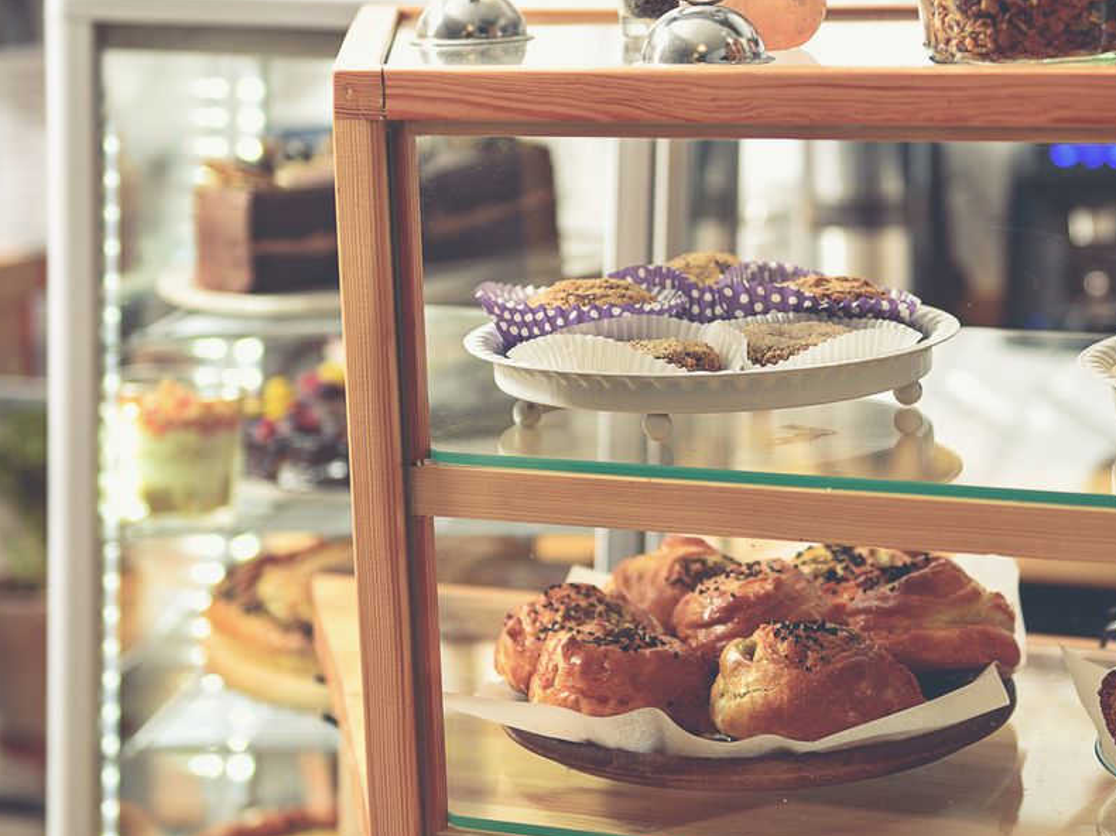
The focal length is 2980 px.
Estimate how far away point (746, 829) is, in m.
1.721
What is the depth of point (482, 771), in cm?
177.9
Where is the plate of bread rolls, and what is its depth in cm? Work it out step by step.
Position in the image: (756, 664)
Edges: (444, 696), (1023, 647)
Span in pixels = √((1023 − 444)² + (696 − 647)²) = 581 px
Actual span ≈ 34.6 cm
Depth = focal length × actual span / span in pixels = 2980 × 34.6 / 581 = 177.5 cm
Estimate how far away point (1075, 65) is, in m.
1.549
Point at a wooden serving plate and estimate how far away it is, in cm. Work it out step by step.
Position in the image: (767, 768)
Edges: (523, 746), (1012, 715)
Span in pixels = √((1012 − 523)² + (746 − 715)²) = 490 px
Actual span ≈ 28.6 cm
Depth = focal length × actual span / span in pixels = 2980 × 28.6 / 490 = 173.9 cm
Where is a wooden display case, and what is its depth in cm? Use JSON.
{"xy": [1046, 781], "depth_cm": 174.8}
